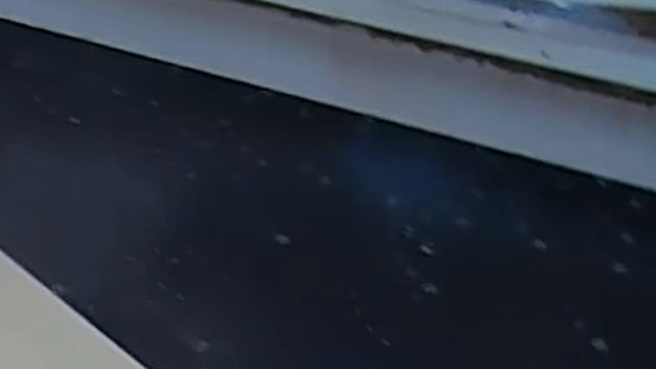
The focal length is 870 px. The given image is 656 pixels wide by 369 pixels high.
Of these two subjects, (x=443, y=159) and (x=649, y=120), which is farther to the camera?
(x=649, y=120)

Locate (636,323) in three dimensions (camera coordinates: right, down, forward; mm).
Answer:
(255, 115, 733)

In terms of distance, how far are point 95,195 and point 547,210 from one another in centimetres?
43.2

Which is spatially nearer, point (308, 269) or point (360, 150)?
point (308, 269)

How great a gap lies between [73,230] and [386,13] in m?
0.380

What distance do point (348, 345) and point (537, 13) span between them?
0.389m

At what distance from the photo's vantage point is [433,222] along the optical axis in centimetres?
82.3

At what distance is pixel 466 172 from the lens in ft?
2.898

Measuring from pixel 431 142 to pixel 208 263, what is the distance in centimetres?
28.7

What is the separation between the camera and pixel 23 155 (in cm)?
87.3

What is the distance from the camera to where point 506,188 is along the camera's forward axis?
2.837 ft

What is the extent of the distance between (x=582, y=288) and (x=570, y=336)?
59mm

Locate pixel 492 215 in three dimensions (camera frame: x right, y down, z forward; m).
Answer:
(0.156, 0.029, 0.832)

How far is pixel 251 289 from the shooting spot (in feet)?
2.431

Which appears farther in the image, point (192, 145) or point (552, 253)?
point (192, 145)

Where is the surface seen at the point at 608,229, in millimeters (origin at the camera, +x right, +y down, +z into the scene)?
(260, 41, 819)

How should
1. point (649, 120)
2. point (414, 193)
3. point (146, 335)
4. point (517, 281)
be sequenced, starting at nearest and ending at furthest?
point (146, 335), point (517, 281), point (414, 193), point (649, 120)

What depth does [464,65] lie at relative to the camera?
1.219m

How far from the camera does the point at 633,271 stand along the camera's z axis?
2.553ft

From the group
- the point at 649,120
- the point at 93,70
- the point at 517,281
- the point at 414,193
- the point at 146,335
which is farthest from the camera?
the point at 649,120

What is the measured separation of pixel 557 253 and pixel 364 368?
221mm

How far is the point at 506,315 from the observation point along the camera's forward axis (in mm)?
721

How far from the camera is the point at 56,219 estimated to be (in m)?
0.795
